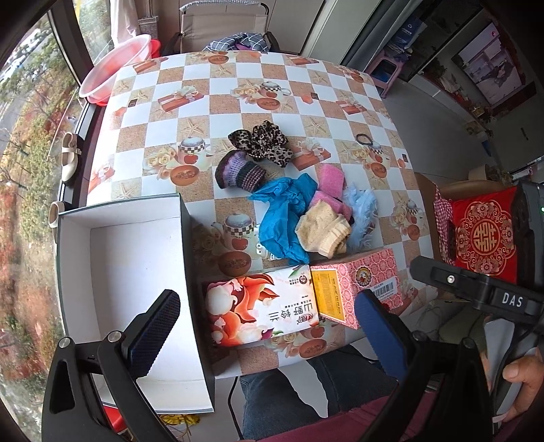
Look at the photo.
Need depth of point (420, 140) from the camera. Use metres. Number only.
1.347
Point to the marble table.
can't see any marble table
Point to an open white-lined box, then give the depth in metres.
(129, 272), 0.283 meters
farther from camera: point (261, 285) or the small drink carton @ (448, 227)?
no small drink carton in view
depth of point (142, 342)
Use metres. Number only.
0.068
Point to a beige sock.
(323, 227)
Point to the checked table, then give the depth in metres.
(217, 91), 0.379 meters
